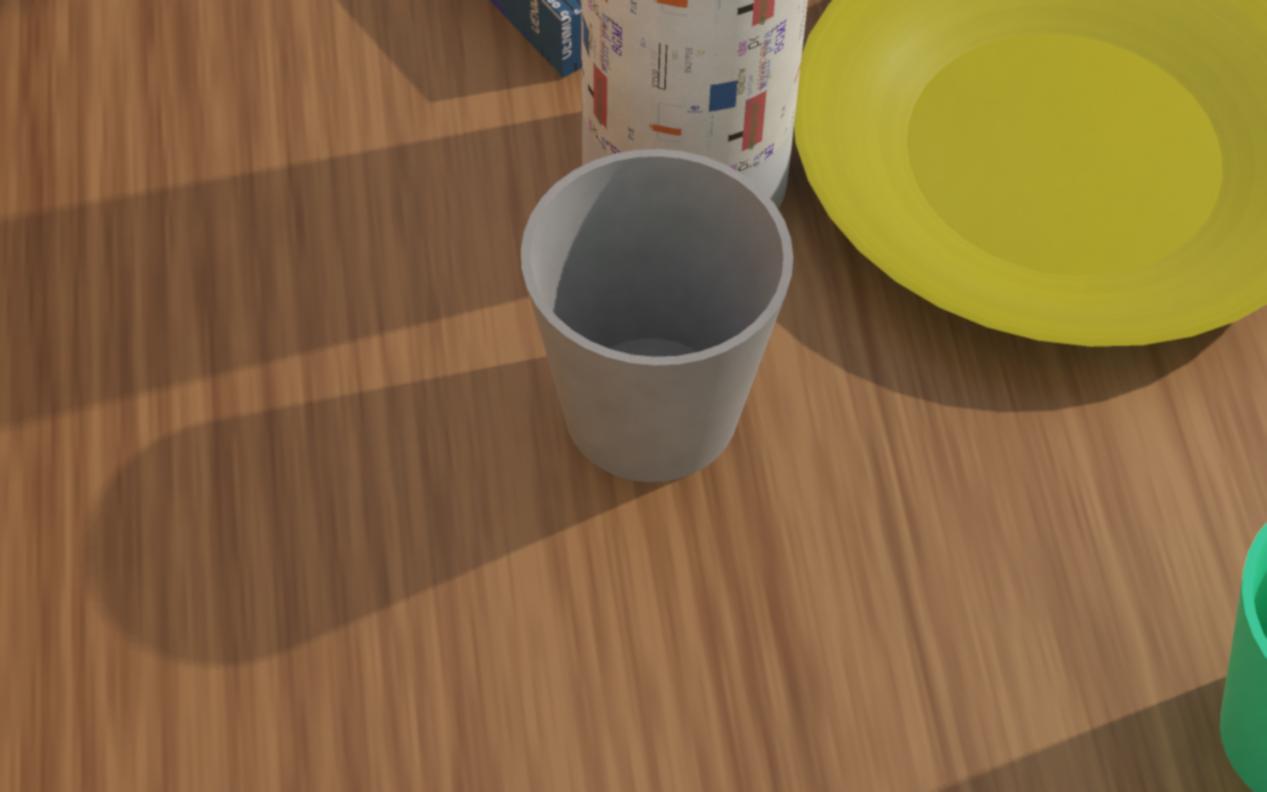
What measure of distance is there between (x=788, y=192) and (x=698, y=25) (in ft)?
0.421

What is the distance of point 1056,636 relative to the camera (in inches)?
30.09

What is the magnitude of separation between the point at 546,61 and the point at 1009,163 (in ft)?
0.590

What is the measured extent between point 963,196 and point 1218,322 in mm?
107

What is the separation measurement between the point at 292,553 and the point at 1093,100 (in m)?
0.348

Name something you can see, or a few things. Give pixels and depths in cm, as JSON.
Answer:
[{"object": "cup", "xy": [654, 294], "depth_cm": 80.8}]

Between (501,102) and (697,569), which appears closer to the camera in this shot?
(697,569)

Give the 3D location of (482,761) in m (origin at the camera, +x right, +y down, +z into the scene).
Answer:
(-0.047, 0.114, 0.736)

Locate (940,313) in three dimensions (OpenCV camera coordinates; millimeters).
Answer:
(109, -29, 837)

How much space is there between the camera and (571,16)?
87.1 centimetres

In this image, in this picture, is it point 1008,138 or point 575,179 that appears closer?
point 575,179

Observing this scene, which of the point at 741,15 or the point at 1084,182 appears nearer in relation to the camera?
the point at 741,15

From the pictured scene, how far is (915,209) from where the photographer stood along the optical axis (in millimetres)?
855

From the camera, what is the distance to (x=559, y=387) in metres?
0.770

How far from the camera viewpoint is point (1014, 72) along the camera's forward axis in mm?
896

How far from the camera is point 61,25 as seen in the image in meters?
0.908

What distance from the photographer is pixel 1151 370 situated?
82.4 centimetres

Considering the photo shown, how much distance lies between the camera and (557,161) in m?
0.873
